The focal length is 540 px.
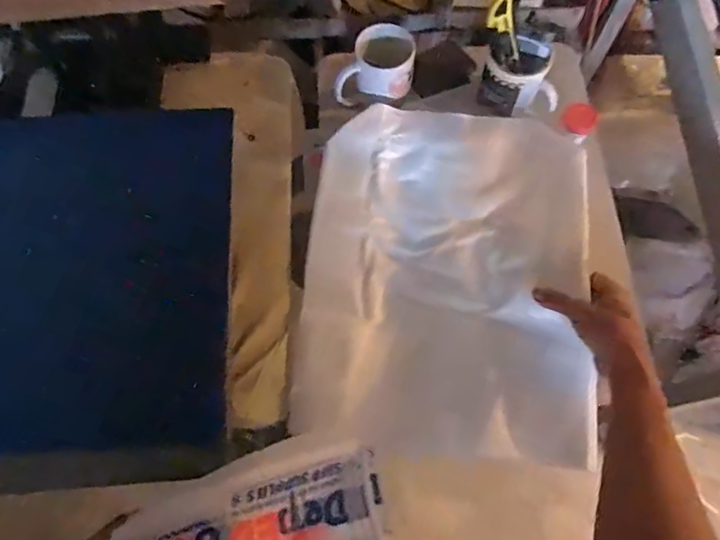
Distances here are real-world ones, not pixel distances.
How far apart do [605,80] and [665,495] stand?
1.209m

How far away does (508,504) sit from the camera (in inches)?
49.11

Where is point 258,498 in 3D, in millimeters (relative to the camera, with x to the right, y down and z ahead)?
(-95, 214, 501)

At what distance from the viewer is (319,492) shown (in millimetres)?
536

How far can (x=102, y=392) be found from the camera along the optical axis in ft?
2.384

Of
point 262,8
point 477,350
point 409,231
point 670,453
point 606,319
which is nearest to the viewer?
point 670,453

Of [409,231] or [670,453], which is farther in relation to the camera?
[409,231]

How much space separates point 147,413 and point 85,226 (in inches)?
10.50

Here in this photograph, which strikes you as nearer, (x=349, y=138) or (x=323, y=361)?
(x=323, y=361)

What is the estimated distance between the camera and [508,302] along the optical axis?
60.7cm

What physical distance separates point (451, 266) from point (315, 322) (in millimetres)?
181

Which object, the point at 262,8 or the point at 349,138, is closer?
the point at 349,138

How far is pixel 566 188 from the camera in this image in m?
0.639

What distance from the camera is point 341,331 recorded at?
0.654m

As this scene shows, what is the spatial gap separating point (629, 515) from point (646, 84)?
1.181 metres

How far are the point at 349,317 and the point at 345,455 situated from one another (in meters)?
0.168

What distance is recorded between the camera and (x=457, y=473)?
4.260 feet

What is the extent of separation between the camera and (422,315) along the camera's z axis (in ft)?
2.088

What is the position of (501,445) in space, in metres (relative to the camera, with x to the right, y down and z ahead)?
(0.154, 0.191, 0.583)

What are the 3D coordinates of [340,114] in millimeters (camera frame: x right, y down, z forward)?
(-29, -228, 783)

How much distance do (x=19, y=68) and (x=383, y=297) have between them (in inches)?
25.32

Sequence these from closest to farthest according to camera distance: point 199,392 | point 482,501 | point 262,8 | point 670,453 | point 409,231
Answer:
1. point 670,453
2. point 409,231
3. point 199,392
4. point 262,8
5. point 482,501

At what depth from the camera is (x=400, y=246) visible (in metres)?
0.681
